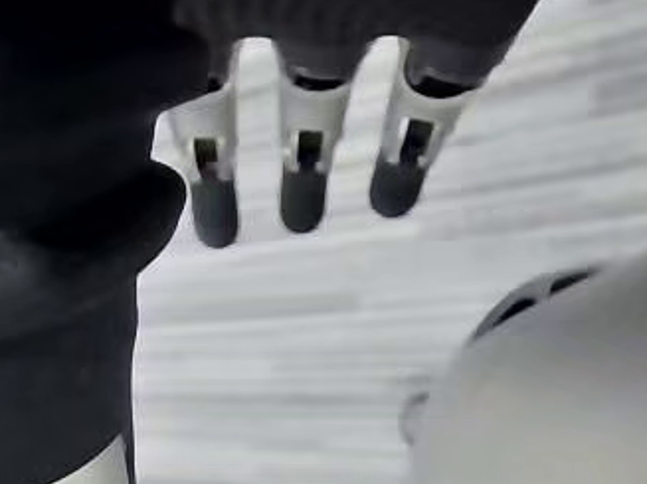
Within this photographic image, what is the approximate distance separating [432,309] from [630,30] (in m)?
0.33

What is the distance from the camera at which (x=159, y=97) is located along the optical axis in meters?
0.06

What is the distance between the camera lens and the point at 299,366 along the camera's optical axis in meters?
0.71

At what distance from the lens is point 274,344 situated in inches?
28.98

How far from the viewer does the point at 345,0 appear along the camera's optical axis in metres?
0.08

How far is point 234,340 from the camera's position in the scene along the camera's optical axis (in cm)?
76.7

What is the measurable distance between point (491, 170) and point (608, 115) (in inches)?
4.70

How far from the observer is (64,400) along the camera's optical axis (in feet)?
0.19

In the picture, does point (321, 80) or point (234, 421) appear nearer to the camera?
point (321, 80)

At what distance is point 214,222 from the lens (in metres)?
0.17

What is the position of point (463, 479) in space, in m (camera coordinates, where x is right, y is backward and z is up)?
(0.032, -0.130, -0.054)

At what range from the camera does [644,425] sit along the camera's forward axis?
113 millimetres

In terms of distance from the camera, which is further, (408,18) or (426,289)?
(426,289)

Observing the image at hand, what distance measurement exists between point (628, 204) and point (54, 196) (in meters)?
0.62

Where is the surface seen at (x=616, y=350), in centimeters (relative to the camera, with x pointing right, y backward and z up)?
(6.5, -13.1, -2.4)

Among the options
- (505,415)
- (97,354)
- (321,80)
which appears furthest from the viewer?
(505,415)

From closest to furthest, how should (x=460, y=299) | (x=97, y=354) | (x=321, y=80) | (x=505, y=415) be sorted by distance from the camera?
1. (x=97, y=354)
2. (x=321, y=80)
3. (x=505, y=415)
4. (x=460, y=299)

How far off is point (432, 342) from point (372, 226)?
6.18 inches

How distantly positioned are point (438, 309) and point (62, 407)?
0.61m

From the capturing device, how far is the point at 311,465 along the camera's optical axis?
26.42 inches

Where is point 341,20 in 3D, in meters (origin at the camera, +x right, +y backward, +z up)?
(0.002, -0.083, 0.029)

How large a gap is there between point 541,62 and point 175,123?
61.7cm

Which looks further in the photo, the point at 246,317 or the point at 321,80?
the point at 246,317
